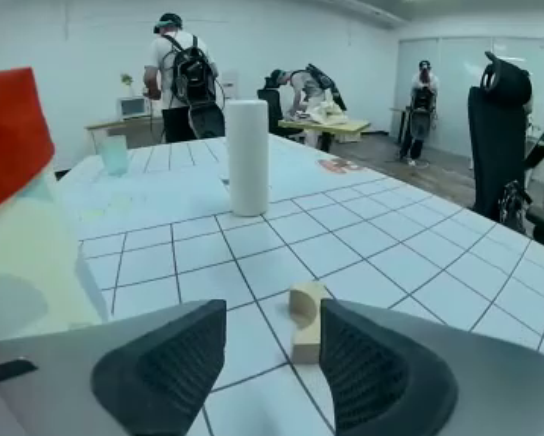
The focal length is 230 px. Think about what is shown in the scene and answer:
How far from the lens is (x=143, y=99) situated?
2242mm

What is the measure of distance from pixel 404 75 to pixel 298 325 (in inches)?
236.78

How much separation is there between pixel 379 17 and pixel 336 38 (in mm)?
1345

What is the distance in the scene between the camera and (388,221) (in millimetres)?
340

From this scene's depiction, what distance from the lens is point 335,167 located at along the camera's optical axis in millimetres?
568

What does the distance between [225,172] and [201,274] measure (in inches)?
13.51

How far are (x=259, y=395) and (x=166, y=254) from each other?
0.20 metres

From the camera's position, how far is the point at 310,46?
3502 millimetres

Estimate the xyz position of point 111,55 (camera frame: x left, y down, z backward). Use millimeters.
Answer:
(2310, -2224, -2366)

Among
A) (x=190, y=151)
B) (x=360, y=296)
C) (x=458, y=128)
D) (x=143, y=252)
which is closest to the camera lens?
(x=360, y=296)

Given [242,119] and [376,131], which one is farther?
[376,131]

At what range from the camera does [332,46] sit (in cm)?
365.3

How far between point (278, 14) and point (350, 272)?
4.49 meters

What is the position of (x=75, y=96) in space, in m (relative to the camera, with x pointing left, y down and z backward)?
(2.837, -1.633, -2.389)

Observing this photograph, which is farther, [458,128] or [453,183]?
[458,128]

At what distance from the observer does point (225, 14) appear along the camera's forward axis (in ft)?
8.96

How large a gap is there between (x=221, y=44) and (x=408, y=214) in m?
3.86

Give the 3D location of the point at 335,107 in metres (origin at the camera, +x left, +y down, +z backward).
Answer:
(-0.476, -0.824, -1.555)

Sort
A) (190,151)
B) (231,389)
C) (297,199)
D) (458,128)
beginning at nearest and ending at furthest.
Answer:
(231,389) < (297,199) < (190,151) < (458,128)

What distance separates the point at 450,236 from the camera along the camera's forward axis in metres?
0.29

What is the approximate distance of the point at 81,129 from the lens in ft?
8.64

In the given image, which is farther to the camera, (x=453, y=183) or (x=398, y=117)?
(x=398, y=117)

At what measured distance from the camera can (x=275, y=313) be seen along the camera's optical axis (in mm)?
207
